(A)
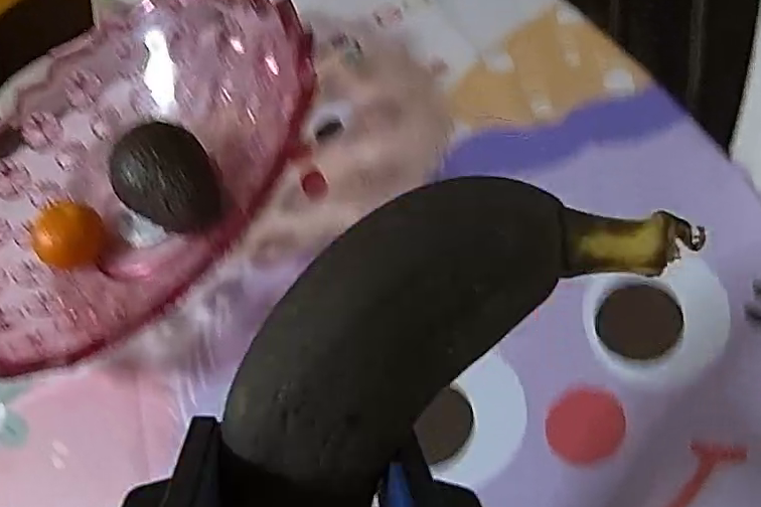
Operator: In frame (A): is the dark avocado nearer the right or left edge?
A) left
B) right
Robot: A)
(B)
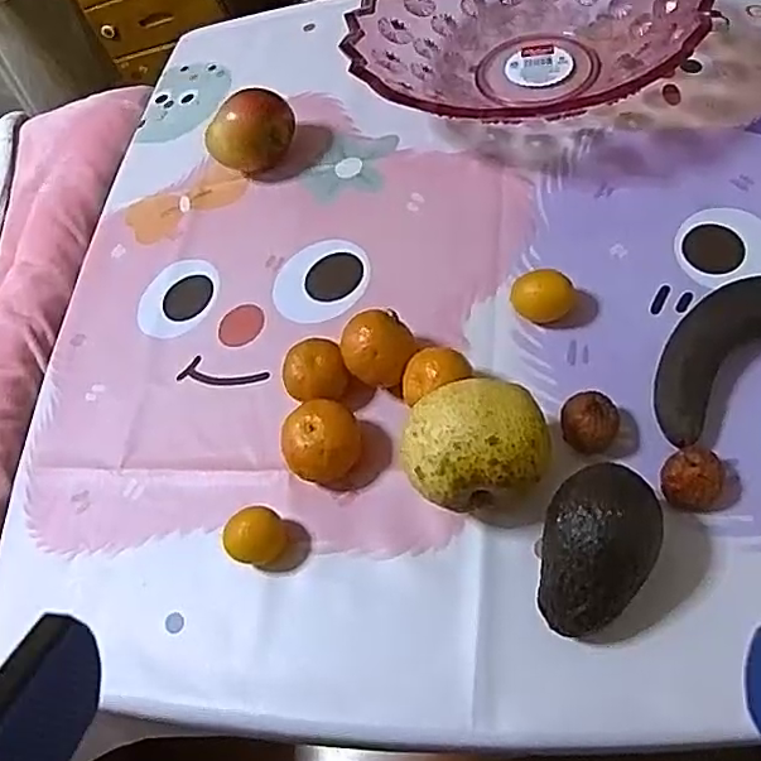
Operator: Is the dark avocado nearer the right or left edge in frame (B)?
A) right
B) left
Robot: A)
